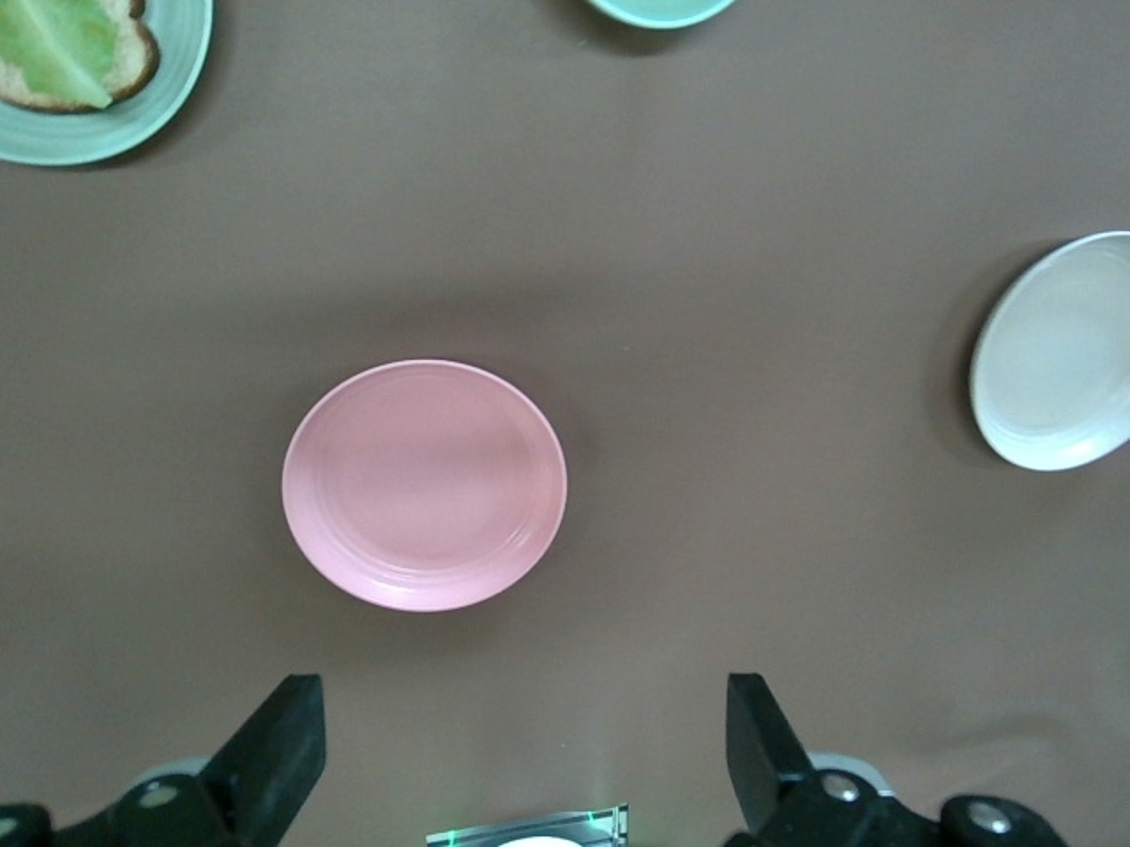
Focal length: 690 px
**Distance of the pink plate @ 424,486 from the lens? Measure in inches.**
20.1 in

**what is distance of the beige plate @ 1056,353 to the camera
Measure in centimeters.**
55.8 cm

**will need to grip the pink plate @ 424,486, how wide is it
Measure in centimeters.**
19.9 cm

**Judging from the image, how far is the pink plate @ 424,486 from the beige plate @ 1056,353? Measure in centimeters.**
52.2 cm

